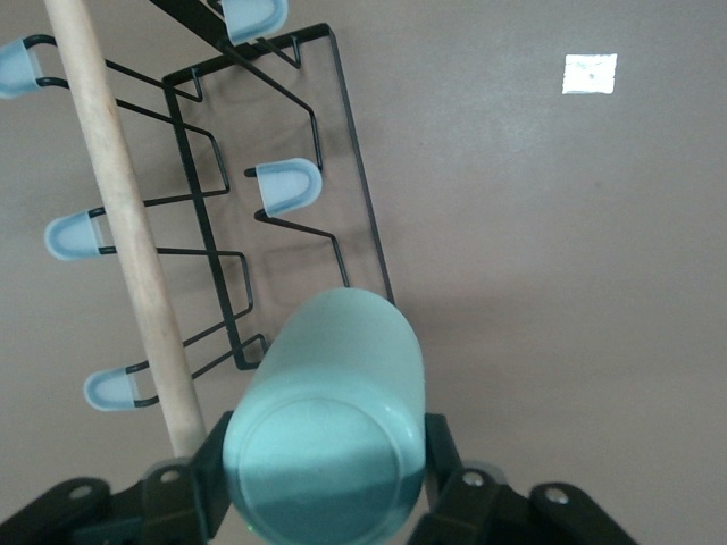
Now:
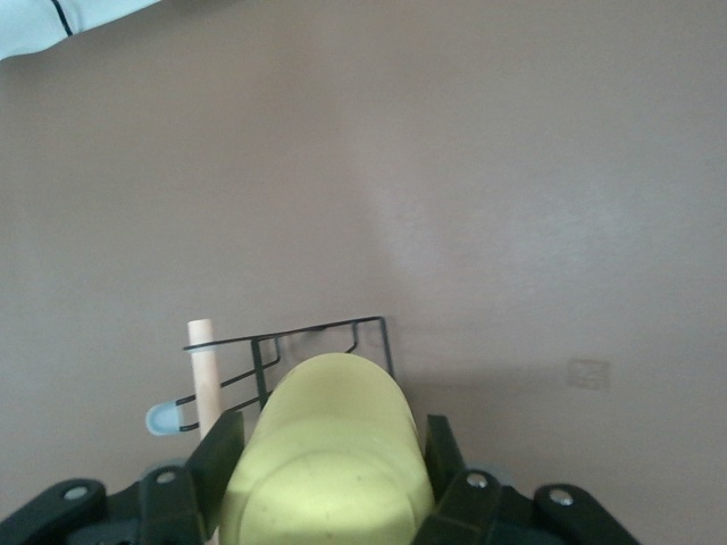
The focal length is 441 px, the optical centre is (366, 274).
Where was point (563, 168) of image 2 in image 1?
out of view
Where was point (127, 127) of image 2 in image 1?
out of view
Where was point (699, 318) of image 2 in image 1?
out of view
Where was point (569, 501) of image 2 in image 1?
on the gripper
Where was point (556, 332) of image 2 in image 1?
[549, 23]
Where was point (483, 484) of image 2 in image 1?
on the gripper
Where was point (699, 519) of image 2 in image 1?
[698, 225]
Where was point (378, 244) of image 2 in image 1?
out of view
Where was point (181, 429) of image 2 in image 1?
[41, 83]
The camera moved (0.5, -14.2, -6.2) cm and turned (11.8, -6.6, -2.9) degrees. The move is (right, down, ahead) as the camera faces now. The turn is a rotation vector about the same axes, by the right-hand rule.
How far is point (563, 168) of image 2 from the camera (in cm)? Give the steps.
Match in image 1: out of view, so can't triangulate
Depth by eye ≈ 35.9 cm
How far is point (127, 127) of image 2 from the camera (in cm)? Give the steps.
Match in image 1: out of view, so can't triangulate
Depth by eye ≈ 49.5 cm
